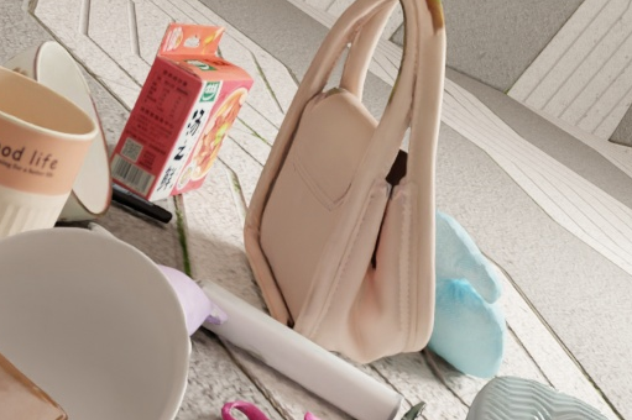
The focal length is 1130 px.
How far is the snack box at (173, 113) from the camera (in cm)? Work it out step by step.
Edge pixels: (222, 28), (145, 201)
Physical size ≈ 14.6 cm
Apparent size = √((222 - 145)² + (201 - 28)²) = 189 px
Distance from the camera = focal length × physical size / apparent size = 1130 × 14.6 / 189 = 87.3 cm
